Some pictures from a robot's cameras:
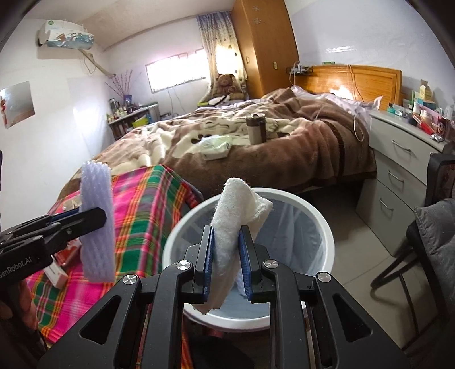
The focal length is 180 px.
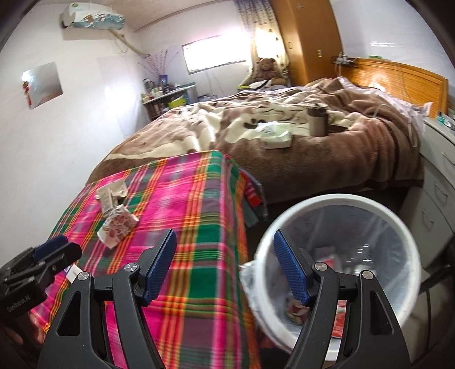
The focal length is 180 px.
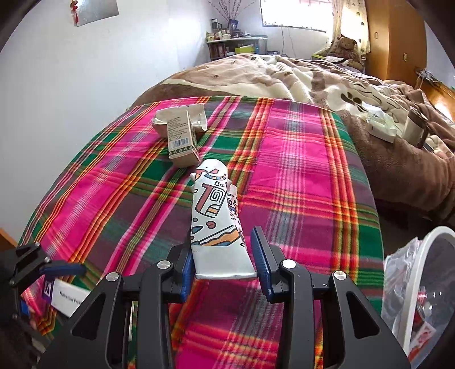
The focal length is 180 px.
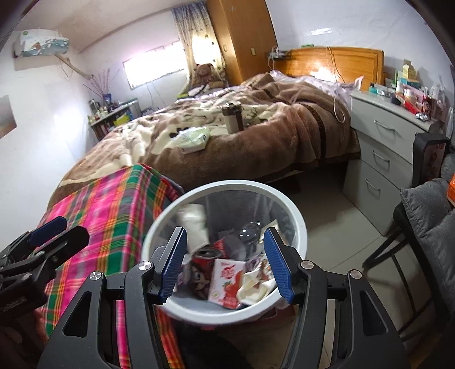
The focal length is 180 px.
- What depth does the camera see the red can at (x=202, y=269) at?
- 25.2 cm.
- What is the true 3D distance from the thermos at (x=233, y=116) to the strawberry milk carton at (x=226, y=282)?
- 59.2 cm.
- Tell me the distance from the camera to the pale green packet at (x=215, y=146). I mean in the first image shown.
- 63.7 cm.
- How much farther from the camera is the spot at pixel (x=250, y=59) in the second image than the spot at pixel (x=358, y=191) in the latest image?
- 125.5 cm.
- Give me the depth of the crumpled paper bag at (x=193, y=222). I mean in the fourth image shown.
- 28.0 cm.
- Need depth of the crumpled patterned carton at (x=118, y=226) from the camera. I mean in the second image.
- 27.7 cm.
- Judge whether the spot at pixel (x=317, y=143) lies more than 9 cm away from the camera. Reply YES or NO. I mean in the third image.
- YES.
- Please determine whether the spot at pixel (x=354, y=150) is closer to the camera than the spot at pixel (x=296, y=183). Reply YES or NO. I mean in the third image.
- NO.
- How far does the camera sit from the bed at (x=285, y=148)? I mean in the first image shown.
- 61.5 cm.
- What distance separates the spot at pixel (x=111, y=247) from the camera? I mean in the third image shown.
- 15.6 cm.
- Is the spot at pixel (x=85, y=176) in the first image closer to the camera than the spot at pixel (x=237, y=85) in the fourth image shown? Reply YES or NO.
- YES.
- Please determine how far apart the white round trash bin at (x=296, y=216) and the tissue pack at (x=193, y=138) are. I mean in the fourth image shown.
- 50.3 cm.
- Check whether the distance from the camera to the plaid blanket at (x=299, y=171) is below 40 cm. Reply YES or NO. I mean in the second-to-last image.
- YES.
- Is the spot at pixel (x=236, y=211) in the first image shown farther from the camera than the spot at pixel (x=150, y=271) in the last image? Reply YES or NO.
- YES.
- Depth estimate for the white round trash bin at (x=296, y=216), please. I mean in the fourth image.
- 22.6 cm.
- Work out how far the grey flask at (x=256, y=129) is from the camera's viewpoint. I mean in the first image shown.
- 66.2 cm.
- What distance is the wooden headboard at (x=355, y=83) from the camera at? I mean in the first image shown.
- 80.2 cm.
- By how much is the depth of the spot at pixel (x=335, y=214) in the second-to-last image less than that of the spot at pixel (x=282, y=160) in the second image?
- 37.9 cm.
